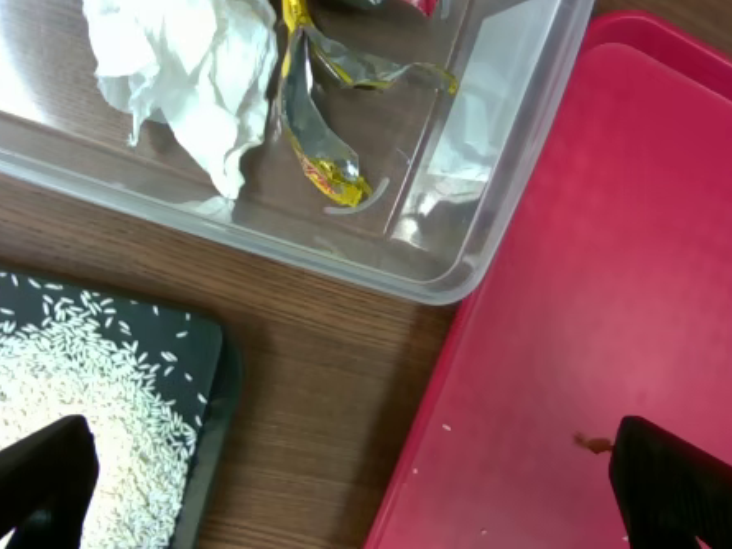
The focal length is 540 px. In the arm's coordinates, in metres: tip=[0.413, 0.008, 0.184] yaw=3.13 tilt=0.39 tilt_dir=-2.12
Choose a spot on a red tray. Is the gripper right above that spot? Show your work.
Red tray: pixel (676, 301)
Going straight down, the gripper lands at: (279, 273)
Gap right in the image ≈ 0.251 m
Gap up in the image ≈ -0.025 m
Image right, in the arm's axes = (cos(yaw), sin(yaw)) = (cos(3.13), sin(3.13)) = (-1.000, 0.012)
Image up, in the arm's axes = (-sin(yaw), cos(yaw)) = (-0.012, -1.000)
Move = gap right × image right + gap up × image up = 0.251 × (-1.000, 0.012) + (-0.025) × (-0.012, -1.000) = (-0.251, 0.028) m
New position = tip + move = (0.413, 0.008) + (-0.251, 0.028) = (0.162, 0.036) m
Distance to move = √((-0.251)² + 0.028²) = 0.253 m
Lined up (within 0.02 m)? 0.253 ≥ 0.02, so no
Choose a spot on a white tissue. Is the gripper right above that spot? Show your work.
White tissue: pixel (180, 13)
Going straight down, the gripper lands at: (279, 273)
Gap right in the image ≈ -0.043 m
Gap up in the image ≈ 0.118 m
Image right, in the arm's axes = (cos(yaw), sin(yaw)) = (cos(3.13), sin(3.13)) = (-1.000, 0.012)
Image up, in the arm's axes = (-sin(yaw), cos(yaw)) = (-0.012, -1.000)
Move = gap right × image right + gap up × image up = -0.043 × (-1.000, 0.012) + 0.118 × (-0.012, -1.000) = (0.042, -0.119) m
New position = tip + move = (0.413, 0.008) + (0.042, -0.119) = (0.455, -0.111) m
Distance to move = √(0.042² + (-0.119)²) = 0.126 m
Lined up (within 0.02 m)? 0.126 ≥ 0.02, so no
